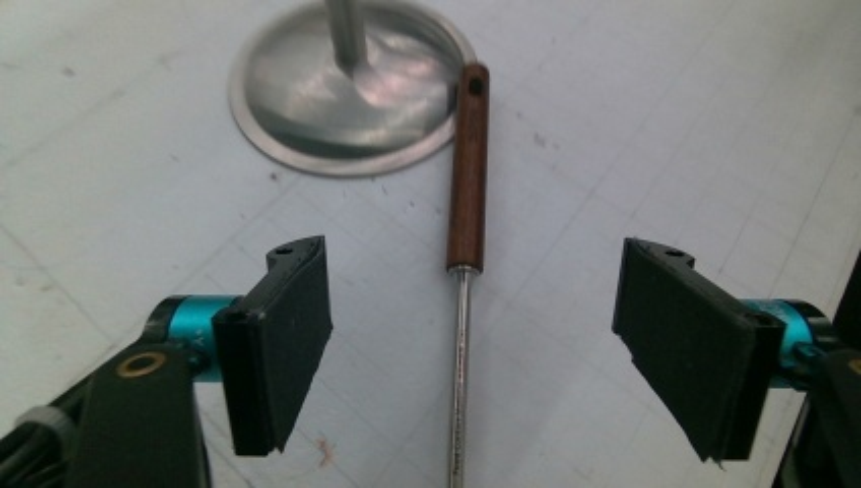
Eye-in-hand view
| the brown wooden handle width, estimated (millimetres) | 16 |
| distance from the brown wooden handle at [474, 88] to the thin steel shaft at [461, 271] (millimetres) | 107 |
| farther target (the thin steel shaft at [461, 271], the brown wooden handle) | brown wooden handle |
